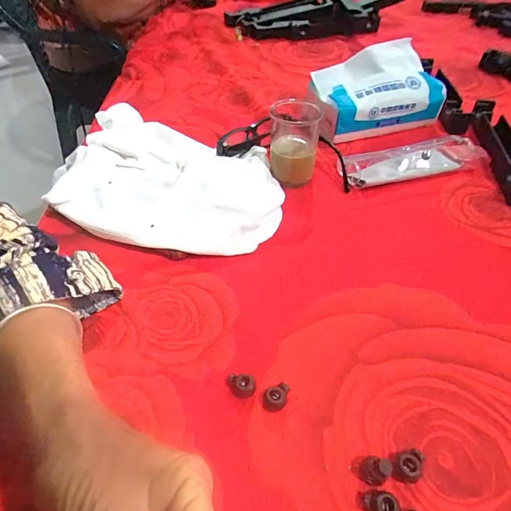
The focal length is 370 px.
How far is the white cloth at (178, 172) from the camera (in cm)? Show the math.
Edges: (65, 160), (278, 229)
Physical size ≈ 23.3 cm
Apparent size = √((278 − 65)² + (229 − 160)²) = 224 px
Depth = focal length × physical size ÷ apparent size = 370 × 23.3 ÷ 224 = 38.5 cm
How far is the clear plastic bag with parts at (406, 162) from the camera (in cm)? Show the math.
Edges: (347, 177), (483, 149)
Physical size ≈ 16.0 cm
Apparent size = √((483 − 347)² + (177 − 149)²) = 139 px
Depth = focal length × physical size ÷ apparent size = 370 × 16.0 ÷ 139 = 42.6 cm
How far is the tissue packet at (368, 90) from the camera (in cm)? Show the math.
Edges: (322, 118), (446, 89)
Physical size ≈ 16.4 cm
Apparent size = √((446 − 322)² + (118 − 89)²) = 127 px
Depth = focal length × physical size ÷ apparent size = 370 × 16.4 ÷ 127 = 47.8 cm
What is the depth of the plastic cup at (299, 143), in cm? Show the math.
Edges: (295, 98), (295, 187)
Physical size ≈ 9.8 cm
Apparent size = 187 − 98 = 89 px
Depth = focal length × physical size ÷ apparent size = 370 × 9.8 ÷ 89 = 40.7 cm
